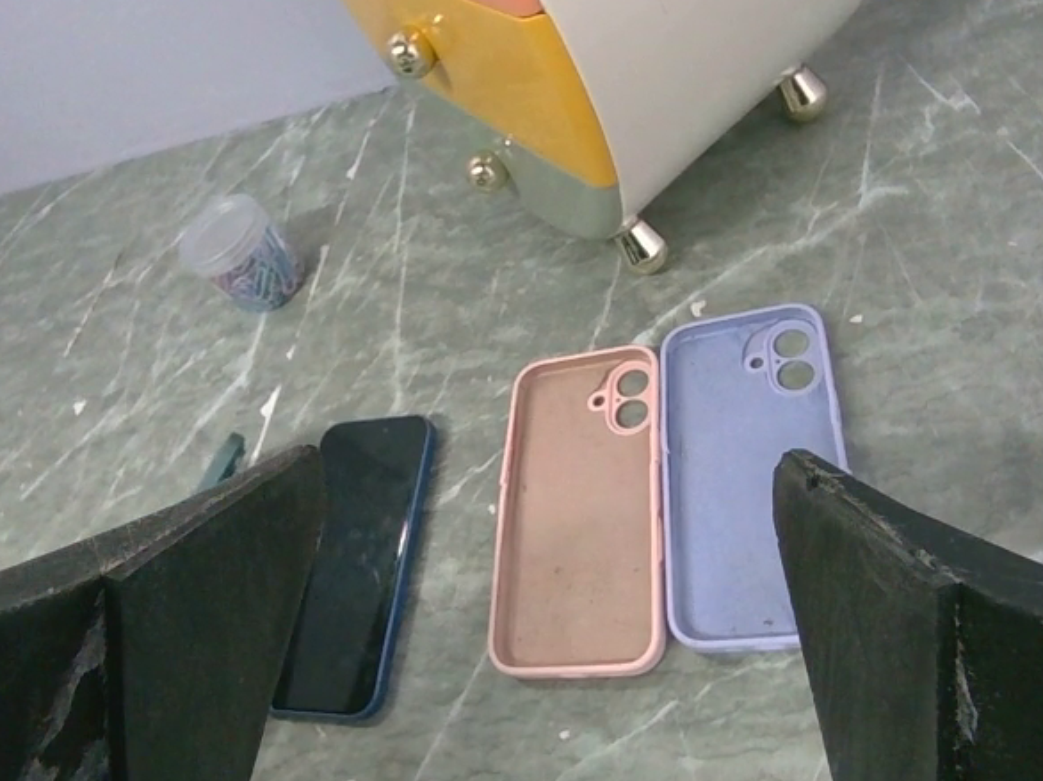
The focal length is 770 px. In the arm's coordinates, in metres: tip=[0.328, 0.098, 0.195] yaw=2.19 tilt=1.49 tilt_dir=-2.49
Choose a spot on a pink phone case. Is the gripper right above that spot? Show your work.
Pink phone case: pixel (577, 580)
Where the gripper would land: (747, 681)
Error right in the picture: about -0.067 m
Error up in the picture: about 0.046 m
Picture right, in the arm's axes = (cos(yaw), sin(yaw)) = (cos(2.19), sin(2.19)) = (-0.580, 0.814)
Picture up, in the arm's axes = (-sin(yaw), cos(yaw)) = (-0.814, -0.580)
Move = error right * picture right + error up * picture up = -0.067 * (-0.580, 0.814) + 0.046 * (-0.814, -0.580) = (0.001, -0.081) m
Target = tip + move = (0.328, 0.098) + (0.001, -0.081) = (0.329, 0.017) m
Length of the move = sqrt(0.001^2 + (-0.081)^2) = 0.081 m
Lined up (within 0.02 m)? 0.081 >= 0.02, so no
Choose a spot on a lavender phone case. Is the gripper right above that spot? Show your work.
Lavender phone case: pixel (739, 417)
Where the gripper would land: (747, 681)
Error right in the picture: about 0.012 m
Error up in the picture: about 0.110 m
Picture right, in the arm's axes = (cos(yaw), sin(yaw)) = (cos(2.19), sin(2.19)) = (-0.580, 0.814)
Picture up, in the arm's axes = (-sin(yaw), cos(yaw)) = (-0.814, -0.580)
Move = error right * picture right + error up * picture up = 0.012 * (-0.580, 0.814) + 0.110 * (-0.814, -0.580) = (-0.096, -0.054) m
Target = tip + move = (0.328, 0.098) + (-0.096, -0.054) = (0.232, 0.044) m
Length of the move = sqrt((-0.096)^2 + (-0.054)^2) = 0.110 m
Lined up (within 0.02 m)? 0.110 >= 0.02, so no
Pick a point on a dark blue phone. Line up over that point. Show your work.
Dark blue phone: pixel (378, 450)
Where the gripper would land: (747, 681)
Error right in the picture: about -0.174 m
Error up in the picture: about 0.126 m
Picture right, in the arm's axes = (cos(yaw), sin(yaw)) = (cos(2.19), sin(2.19)) = (-0.580, 0.814)
Picture up, in the arm's axes = (-sin(yaw), cos(yaw)) = (-0.814, -0.580)
Move = error right * picture right + error up * picture up = -0.174 * (-0.580, 0.814) + 0.126 * (-0.814, -0.580) = (-0.002, -0.215) m
Target = tip + move = (0.328, 0.098) + (-0.002, -0.215) = (0.326, -0.117) m
Length of the move = sqrt((-0.002)^2 + (-0.215)^2) = 0.215 m
Lined up before moving (within 0.02 m)? 0.215 >= 0.02, so no
